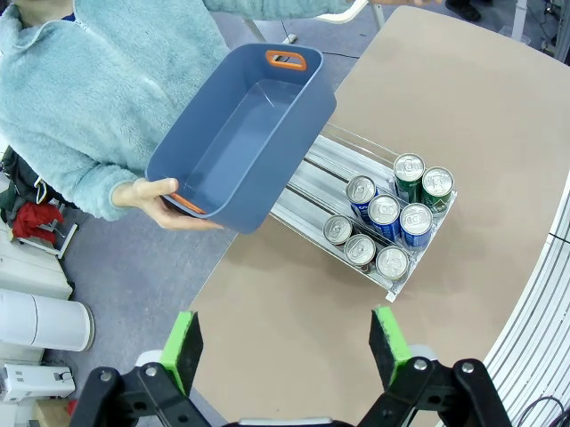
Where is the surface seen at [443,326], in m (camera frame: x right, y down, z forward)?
(0.293, 0.205, 0.527)

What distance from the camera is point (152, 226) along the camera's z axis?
80.82 inches

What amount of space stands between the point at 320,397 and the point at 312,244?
320 mm

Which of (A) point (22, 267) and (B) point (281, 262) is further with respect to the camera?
(A) point (22, 267)

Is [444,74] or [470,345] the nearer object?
[470,345]

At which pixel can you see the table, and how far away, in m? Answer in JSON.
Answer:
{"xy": [463, 107], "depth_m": 0.623}

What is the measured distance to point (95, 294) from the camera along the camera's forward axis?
2080mm

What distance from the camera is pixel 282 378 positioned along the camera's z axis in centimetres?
61.0

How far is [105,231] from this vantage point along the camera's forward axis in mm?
2236

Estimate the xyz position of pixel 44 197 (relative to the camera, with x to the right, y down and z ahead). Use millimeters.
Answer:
(-1866, -150, 1989)

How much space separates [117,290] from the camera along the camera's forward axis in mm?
2005

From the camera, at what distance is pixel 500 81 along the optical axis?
60.1cm

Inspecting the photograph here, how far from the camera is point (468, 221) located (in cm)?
56.1

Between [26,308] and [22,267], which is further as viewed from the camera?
[22,267]

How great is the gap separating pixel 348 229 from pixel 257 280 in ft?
0.866

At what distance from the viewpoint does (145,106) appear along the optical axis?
21.77 inches

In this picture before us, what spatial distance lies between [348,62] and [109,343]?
8.224 feet

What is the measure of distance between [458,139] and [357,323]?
0.441 meters
